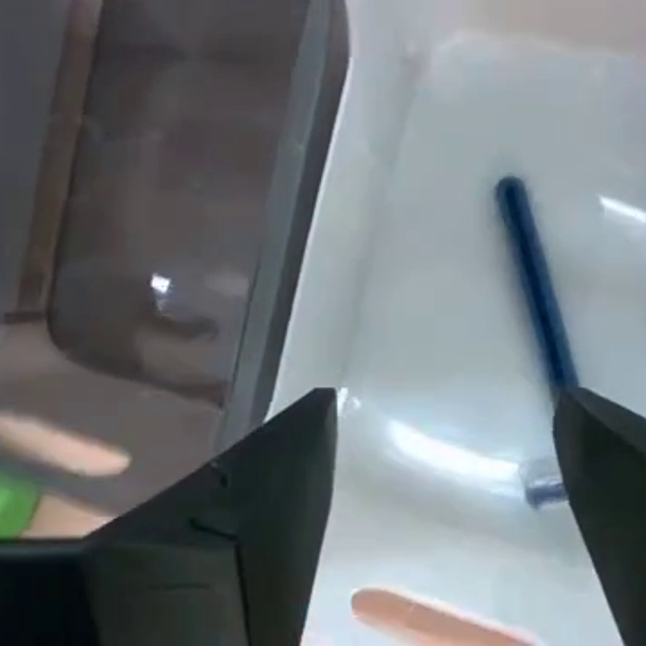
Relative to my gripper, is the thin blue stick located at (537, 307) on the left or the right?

right

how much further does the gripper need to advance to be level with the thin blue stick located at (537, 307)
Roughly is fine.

0.10 m

